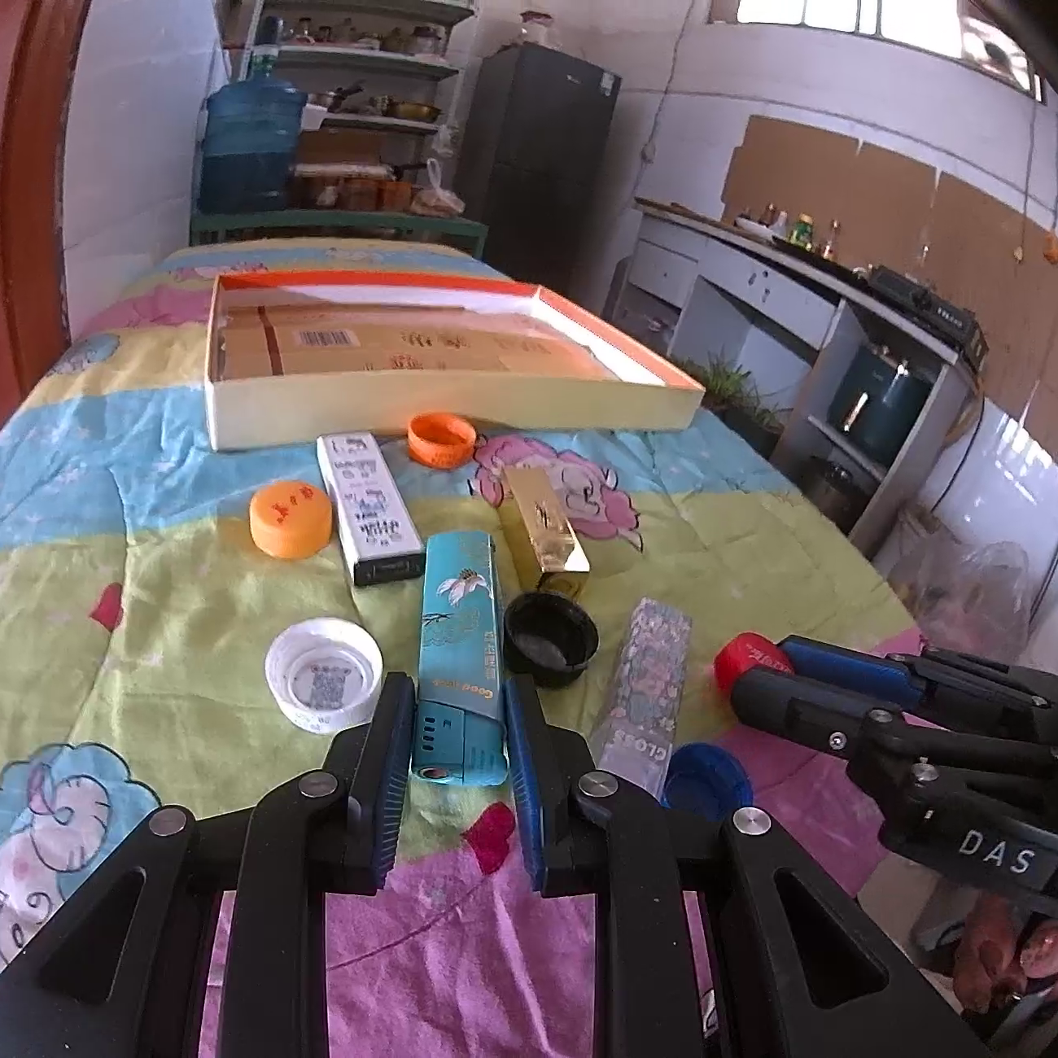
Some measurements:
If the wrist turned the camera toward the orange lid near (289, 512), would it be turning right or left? left
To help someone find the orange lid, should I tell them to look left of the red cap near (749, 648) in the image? yes
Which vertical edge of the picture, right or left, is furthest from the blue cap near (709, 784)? left
